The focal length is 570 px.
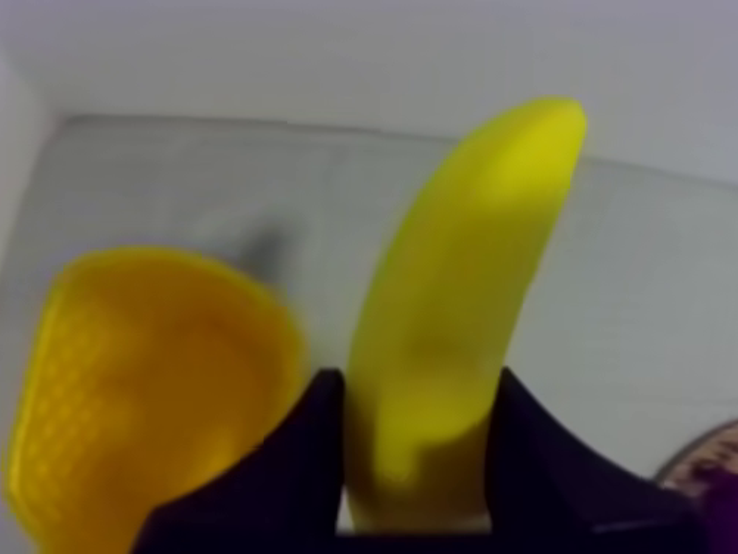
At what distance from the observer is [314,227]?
49.6cm

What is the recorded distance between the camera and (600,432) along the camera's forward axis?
0.429 metres

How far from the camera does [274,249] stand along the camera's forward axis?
490 millimetres

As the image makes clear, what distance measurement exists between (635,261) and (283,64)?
0.357 m

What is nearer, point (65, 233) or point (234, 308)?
point (234, 308)

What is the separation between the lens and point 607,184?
19.79 inches

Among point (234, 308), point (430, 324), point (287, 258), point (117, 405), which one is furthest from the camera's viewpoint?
point (287, 258)

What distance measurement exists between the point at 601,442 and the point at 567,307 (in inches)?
4.71

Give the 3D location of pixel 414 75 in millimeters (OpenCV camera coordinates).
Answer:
(37, -167, 453)

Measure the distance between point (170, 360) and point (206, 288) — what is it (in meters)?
0.097

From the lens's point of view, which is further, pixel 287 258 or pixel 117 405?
pixel 287 258

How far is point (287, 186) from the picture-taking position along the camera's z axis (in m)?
0.511

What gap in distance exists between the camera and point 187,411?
428 mm

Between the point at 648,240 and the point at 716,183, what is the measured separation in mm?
118

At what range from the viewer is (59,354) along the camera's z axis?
0.362 m

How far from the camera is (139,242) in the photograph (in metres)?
0.496

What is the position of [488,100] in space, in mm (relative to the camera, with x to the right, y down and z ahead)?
(102, -152, 468)

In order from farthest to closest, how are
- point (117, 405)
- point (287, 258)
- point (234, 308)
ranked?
point (287, 258) > point (117, 405) > point (234, 308)

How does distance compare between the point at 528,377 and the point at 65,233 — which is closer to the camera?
the point at 528,377

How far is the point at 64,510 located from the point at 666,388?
0.490 metres

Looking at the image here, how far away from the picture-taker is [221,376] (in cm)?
43.2

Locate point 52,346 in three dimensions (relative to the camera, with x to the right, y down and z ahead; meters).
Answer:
(-0.222, 0.048, 0.352)

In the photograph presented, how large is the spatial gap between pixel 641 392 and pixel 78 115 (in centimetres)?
62.6
